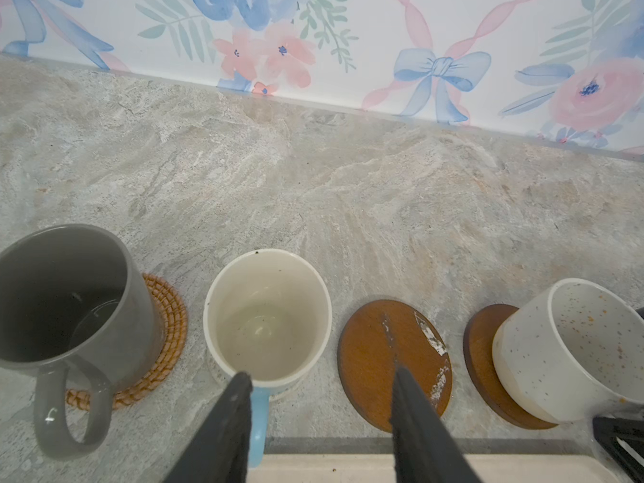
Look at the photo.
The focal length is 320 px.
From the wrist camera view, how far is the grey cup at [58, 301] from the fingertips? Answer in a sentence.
From the fingertips, the distance to the grey cup at [58, 301] comes to 24.0 centimetres.

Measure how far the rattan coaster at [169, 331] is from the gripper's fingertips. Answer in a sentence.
The Euclidean distance from the gripper fingertips to the rattan coaster is 24.3 centimetres.

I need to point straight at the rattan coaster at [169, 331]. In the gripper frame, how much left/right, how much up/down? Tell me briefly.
You'd move 13.0 centimetres to the left and 13.9 centimetres down.

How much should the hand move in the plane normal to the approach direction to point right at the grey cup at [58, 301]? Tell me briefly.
It's 18.9 centimetres to the left and 8.0 centimetres down.

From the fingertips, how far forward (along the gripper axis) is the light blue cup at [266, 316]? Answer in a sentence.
The gripper's remaining advance to be level with the light blue cup at [266, 316] is 16.4 centimetres.

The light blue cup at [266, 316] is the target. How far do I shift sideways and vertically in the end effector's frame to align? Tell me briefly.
It's 4.3 centimetres to the left and 13.5 centimetres down.

